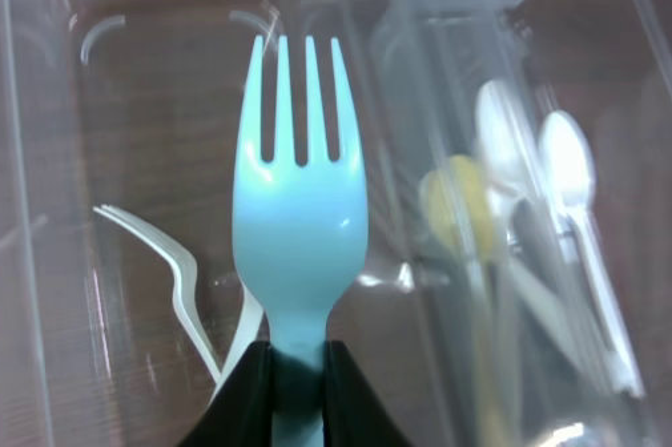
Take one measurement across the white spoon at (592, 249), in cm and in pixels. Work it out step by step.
Physical span ≈ 16.8 cm
Edge pixels: (554, 113), (633, 395)
Apparent span = √((633 − 554)² + (395 − 113)²) = 293 px
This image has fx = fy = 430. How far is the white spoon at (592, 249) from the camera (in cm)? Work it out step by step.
Distance = focal length × physical span ÷ apparent span = 430 × 16.8 ÷ 293 = 24.7 cm
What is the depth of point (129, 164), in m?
0.207
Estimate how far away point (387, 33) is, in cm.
25.5
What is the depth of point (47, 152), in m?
0.200
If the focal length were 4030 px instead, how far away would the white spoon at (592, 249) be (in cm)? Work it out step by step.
Distance = focal length × physical span ÷ apparent span = 4030 × 16.8 ÷ 293 = 231.1 cm
